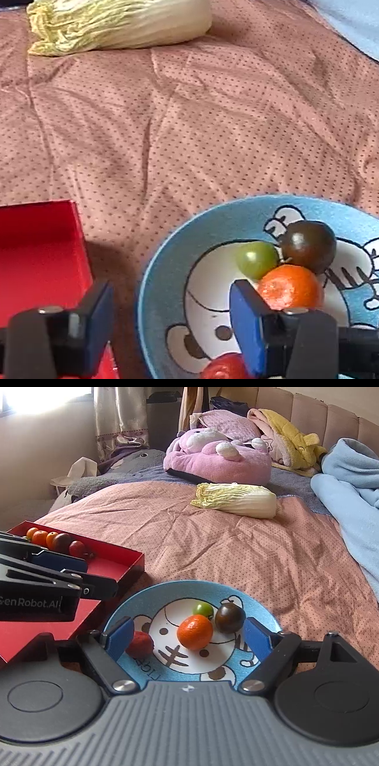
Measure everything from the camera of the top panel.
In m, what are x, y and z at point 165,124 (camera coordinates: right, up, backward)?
(-0.021, 0.057, -0.406)

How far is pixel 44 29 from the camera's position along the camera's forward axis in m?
0.478

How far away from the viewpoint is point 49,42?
482 millimetres

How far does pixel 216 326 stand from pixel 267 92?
0.257 m

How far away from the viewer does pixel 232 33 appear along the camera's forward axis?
54.8 centimetres

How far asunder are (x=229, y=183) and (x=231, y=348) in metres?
0.138

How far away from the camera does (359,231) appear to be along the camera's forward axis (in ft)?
1.041

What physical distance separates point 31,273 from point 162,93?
0.743ft

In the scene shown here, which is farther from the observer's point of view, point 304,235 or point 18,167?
point 18,167

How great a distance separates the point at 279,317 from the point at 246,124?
12.11 inches

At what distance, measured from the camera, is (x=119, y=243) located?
0.298m

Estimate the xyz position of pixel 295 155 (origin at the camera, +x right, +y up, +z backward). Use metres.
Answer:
(0.088, 0.028, -0.383)

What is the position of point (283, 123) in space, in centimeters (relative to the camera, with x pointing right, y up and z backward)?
(8.5, 6.0, -41.5)

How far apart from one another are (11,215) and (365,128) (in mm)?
324

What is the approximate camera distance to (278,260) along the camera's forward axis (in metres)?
0.291

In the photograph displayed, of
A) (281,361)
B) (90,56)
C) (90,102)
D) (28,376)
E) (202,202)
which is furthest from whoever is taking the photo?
(90,56)

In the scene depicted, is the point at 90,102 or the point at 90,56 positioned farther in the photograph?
the point at 90,56

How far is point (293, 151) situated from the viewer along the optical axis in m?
0.388

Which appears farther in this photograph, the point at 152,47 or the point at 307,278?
the point at 152,47

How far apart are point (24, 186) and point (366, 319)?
0.256m

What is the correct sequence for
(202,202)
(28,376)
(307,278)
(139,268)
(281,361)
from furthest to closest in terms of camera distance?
(202,202) → (139,268) → (307,278) → (281,361) → (28,376)

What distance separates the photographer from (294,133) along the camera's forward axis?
0.408 m

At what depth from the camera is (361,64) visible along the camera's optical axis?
529mm
